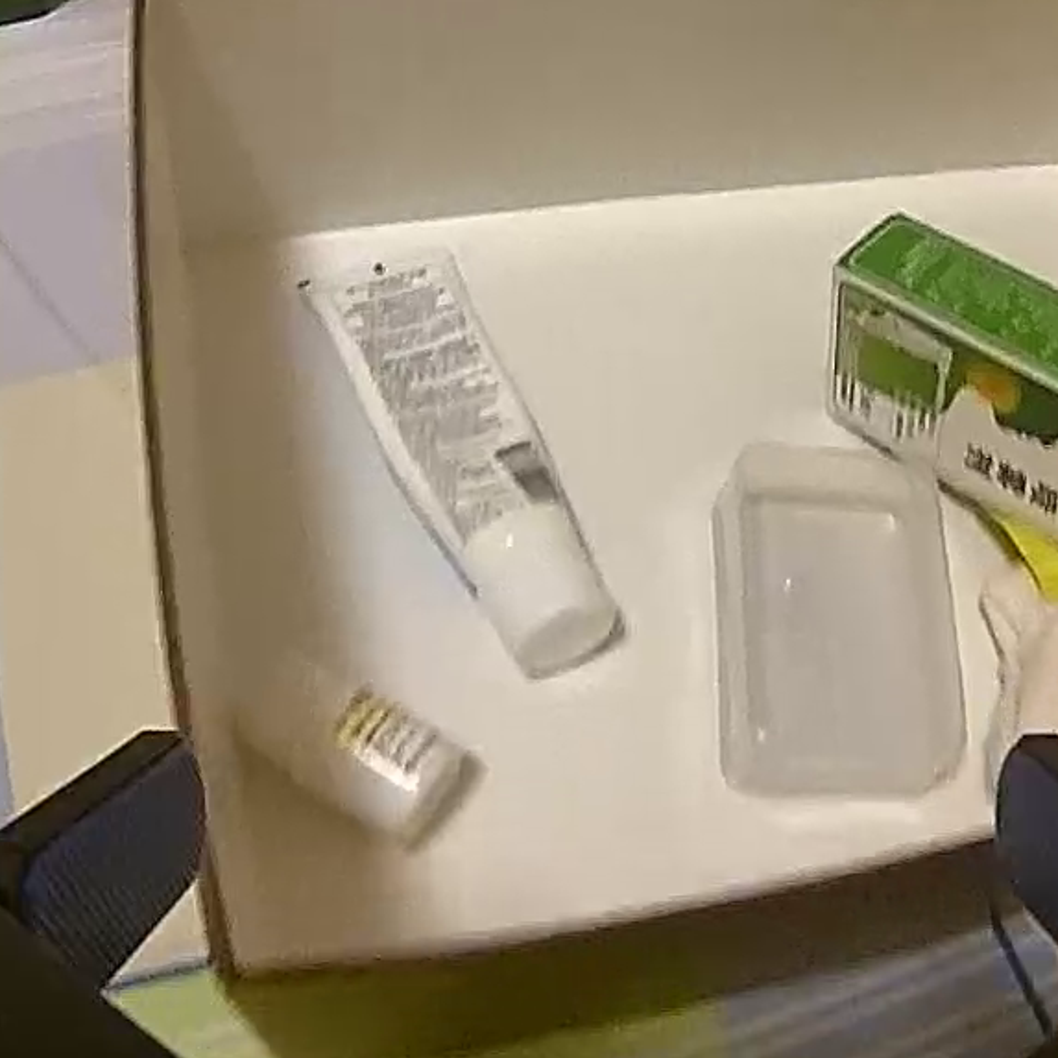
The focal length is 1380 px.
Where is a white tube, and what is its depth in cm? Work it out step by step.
Pixel: (453, 431)
Endpoints: (405, 494), (536, 428)
Size in the image = √((536 - 405)² + (494 - 428)²) = 147 px
Actual size ≈ 4.0 cm
Distance from the camera = focal length × actual size / size in the image = 1380 × 4.0 / 147 = 37.6 cm
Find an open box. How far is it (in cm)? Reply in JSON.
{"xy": [639, 80], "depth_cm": 38.9}
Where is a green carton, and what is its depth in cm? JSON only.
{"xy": [1045, 394], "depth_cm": 33.2}
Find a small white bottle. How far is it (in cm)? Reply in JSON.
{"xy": [360, 735], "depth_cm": 30.6}
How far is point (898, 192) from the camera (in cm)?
45.5
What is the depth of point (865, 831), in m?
0.33
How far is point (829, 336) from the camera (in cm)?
41.8
